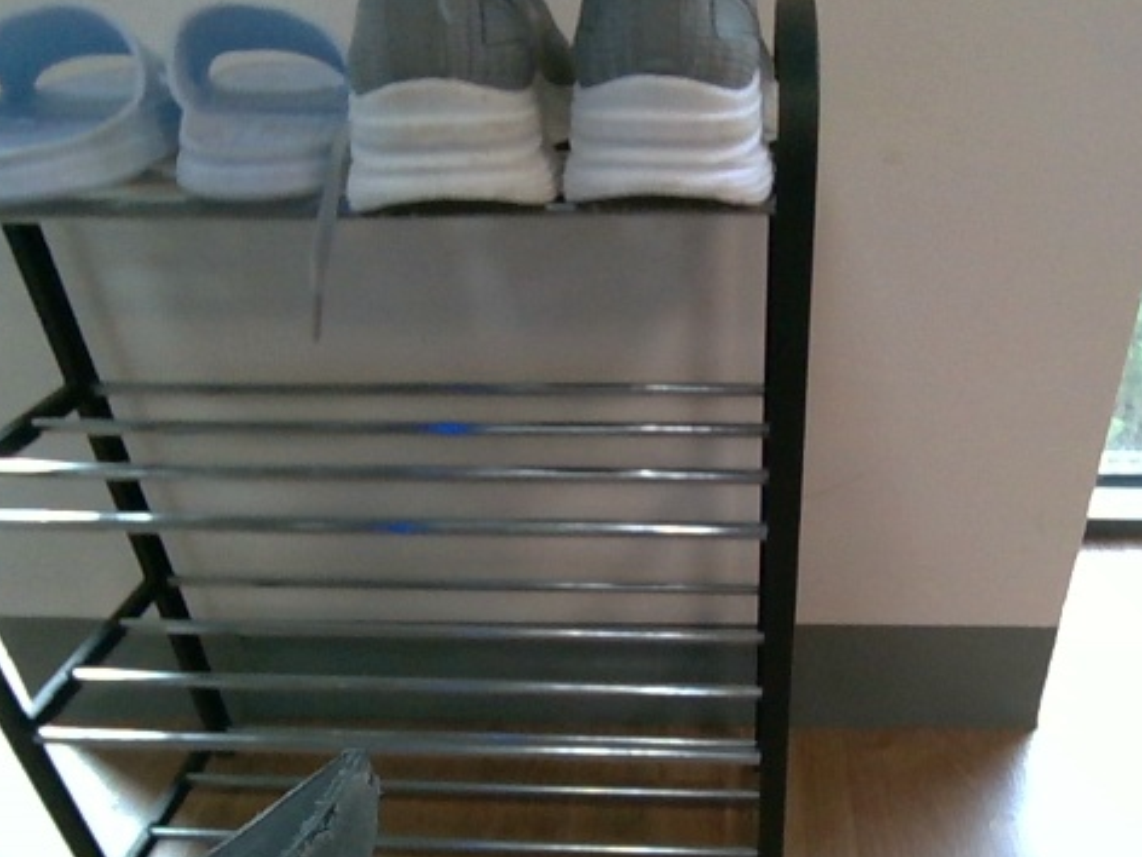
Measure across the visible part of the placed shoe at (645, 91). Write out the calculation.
Physical size ≈ 7.6 cm
Edge pixels: (577, 91), (765, 91)
Size in pixels = 765 − 577 = 188 px
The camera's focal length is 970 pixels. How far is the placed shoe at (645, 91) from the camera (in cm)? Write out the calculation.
Distance from the camera = focal length × physical size / size in pixels = 970 × 7.6 / 188 = 39.2 cm
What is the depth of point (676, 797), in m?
0.812
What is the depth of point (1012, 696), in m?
0.872
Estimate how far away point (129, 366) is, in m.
0.669
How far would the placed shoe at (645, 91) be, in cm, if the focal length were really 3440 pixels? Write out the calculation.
Distance from the camera = focal length × physical size / size in pixels = 3440 × 7.6 / 188 = 139.1 cm
